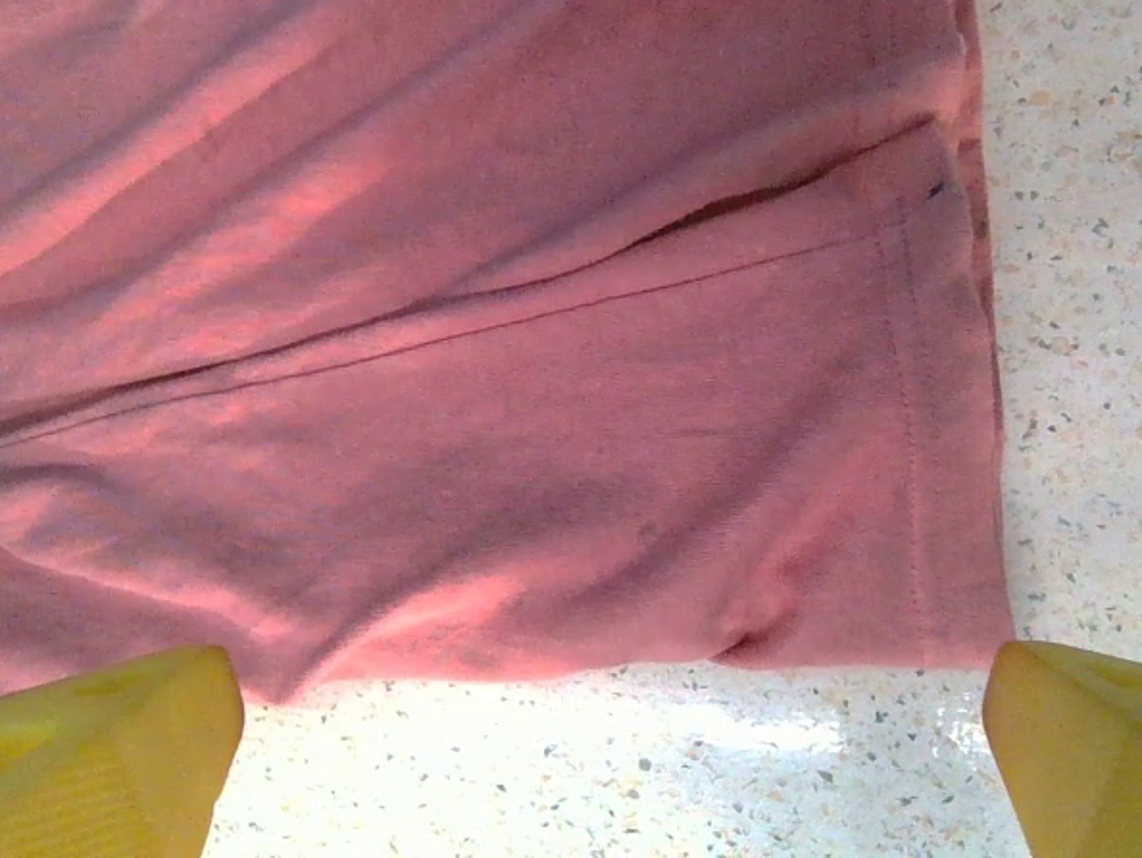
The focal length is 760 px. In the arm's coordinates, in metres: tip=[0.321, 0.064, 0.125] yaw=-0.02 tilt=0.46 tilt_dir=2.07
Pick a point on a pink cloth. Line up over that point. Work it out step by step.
Pink cloth: at (477, 304)
Going straight down, the gripper lands at: (707, 505)
Gap right in the image ≈ -0.065 m
Gap up in the image ≈ 0.055 m
Image right, in the arm's axes = (cos(yaw), sin(yaw)) = (cos(-0.02), sin(-0.02)) = (1.000, -0.020)
Image up, in the arm's axes = (-sin(yaw), cos(yaw)) = (0.020, 1.000)
Move = gap right × image right + gap up × image up = -0.065 × (1.000, -0.020) + 0.055 × (0.020, 1.000) = (-0.064, 0.056) m
Goal = tip + move = (0.321, 0.064) + (-0.064, 0.056) = (0.257, 0.120) m
Distance to move = √((-0.064)² + 0.056²) = 0.085 m
Already lined up (within 0.02 m)? 0.085 ≥ 0.02, so no
